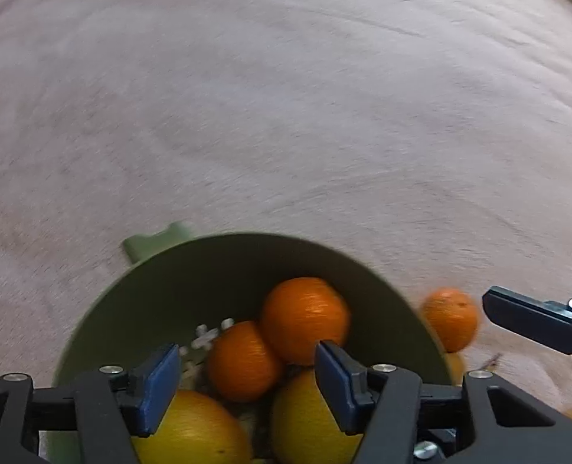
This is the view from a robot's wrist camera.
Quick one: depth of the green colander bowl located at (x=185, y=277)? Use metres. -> 0.222 metres.
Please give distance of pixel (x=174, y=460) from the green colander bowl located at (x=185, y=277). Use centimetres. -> 9.3 centimetres.
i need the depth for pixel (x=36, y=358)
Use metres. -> 0.224 metres.
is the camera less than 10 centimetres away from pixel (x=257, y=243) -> No.
